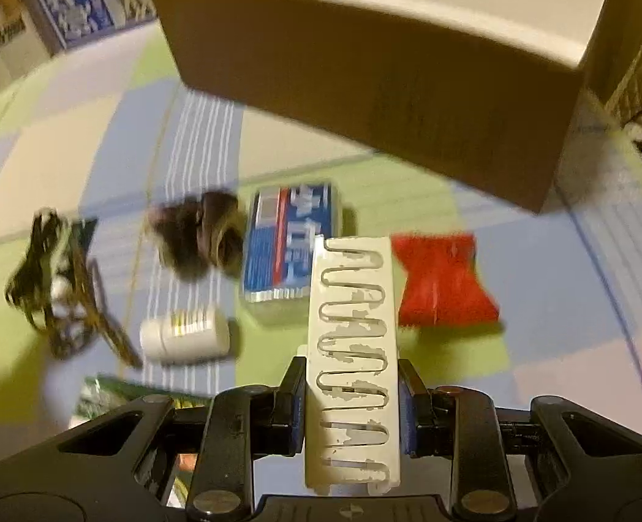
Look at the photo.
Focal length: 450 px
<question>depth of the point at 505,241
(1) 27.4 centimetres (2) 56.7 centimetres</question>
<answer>1</answer>
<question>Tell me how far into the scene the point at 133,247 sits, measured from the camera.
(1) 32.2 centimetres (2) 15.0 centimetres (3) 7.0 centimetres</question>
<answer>1</answer>
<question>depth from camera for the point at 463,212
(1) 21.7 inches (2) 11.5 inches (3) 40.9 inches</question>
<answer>2</answer>
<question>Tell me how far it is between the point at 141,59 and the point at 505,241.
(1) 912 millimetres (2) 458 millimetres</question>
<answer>2</answer>
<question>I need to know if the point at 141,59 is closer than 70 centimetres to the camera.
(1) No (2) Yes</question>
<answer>2</answer>
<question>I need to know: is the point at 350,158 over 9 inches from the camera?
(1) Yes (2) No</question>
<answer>1</answer>
